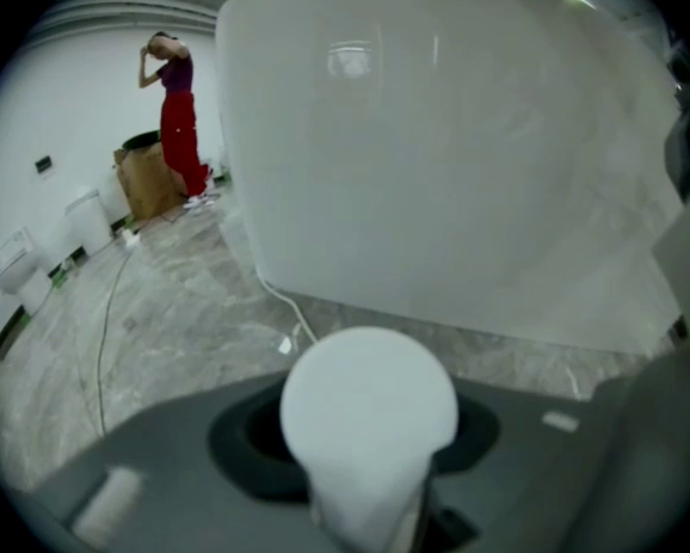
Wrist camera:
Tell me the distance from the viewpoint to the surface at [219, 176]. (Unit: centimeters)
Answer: 228.6
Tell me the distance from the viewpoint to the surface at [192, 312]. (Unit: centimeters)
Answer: 33.7
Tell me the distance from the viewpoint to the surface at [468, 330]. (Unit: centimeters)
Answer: 29.9
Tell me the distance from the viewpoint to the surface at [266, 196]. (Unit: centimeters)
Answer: 27.0
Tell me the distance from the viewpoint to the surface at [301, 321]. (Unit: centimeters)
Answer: 32.2
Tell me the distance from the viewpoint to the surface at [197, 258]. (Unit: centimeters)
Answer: 52.0
